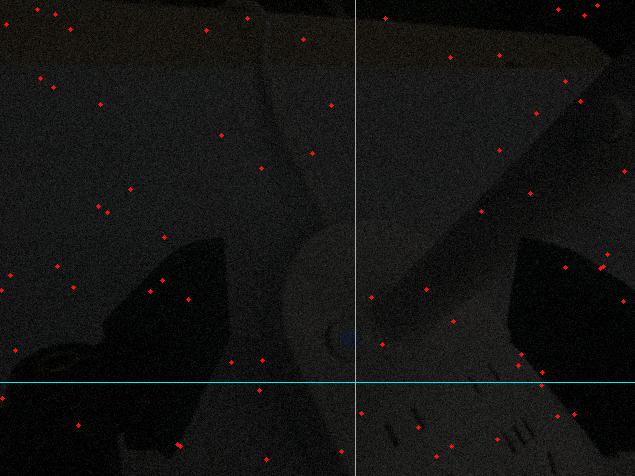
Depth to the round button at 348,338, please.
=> approximately 161 millimeters
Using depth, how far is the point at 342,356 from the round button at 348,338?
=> approximately 7 millimeters
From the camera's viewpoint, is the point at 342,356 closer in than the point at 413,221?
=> yes
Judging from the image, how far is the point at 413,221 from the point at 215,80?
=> approximately 148 millimeters
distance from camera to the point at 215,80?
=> approximately 264 millimeters
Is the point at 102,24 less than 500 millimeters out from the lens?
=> yes
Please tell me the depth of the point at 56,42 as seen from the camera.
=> approximately 263 millimeters
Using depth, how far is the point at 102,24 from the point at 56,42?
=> approximately 34 millimeters
